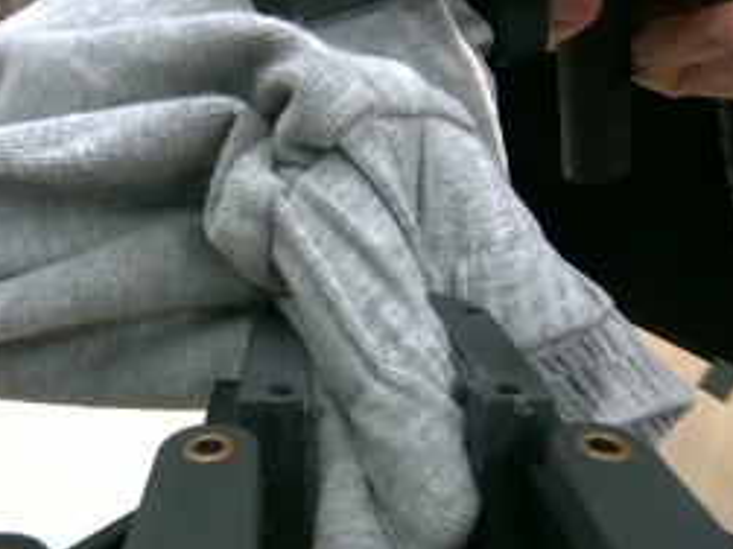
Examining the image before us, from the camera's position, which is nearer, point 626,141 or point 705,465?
point 626,141

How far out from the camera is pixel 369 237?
0.09 m

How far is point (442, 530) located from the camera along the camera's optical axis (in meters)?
0.08

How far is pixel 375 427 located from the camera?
82 millimetres

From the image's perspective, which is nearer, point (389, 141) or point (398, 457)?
point (398, 457)

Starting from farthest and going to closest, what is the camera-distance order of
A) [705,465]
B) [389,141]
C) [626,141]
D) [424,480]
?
[705,465] > [626,141] > [389,141] > [424,480]

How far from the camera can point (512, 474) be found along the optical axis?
78 mm

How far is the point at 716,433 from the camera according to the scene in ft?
1.44

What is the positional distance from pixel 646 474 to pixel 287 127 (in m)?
0.06

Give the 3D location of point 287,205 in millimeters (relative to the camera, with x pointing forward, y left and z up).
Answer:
(91, 11, 10)

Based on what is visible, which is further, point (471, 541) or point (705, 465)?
point (705, 465)

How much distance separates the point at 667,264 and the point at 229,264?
3.397ft

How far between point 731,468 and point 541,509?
16.36 inches

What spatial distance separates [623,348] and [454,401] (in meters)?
0.05

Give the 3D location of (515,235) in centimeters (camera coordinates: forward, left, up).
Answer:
(11.2, -2.5, 0.7)

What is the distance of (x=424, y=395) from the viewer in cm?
8.2

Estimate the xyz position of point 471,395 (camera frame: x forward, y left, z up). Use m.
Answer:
(0.080, -0.013, -0.015)

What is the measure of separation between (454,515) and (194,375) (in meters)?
0.06

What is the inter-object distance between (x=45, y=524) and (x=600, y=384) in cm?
25.9

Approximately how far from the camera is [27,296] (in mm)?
101

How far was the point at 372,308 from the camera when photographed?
88 millimetres

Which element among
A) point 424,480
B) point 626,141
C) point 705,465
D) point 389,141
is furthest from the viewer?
point 705,465

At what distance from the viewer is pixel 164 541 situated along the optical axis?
0.05 metres
